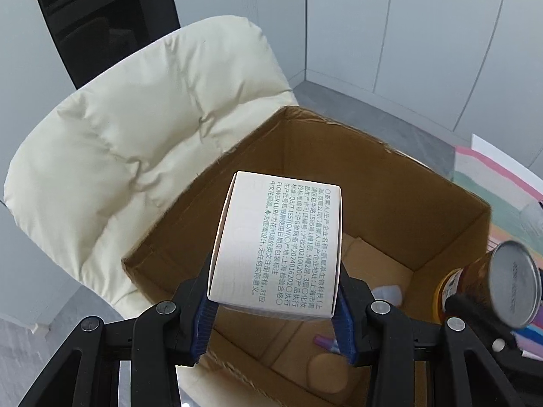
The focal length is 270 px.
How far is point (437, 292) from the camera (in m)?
0.15
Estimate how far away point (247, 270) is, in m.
0.08
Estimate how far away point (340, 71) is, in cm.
130.0
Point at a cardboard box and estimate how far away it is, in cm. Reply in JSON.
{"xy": [278, 240], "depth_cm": 8.9}
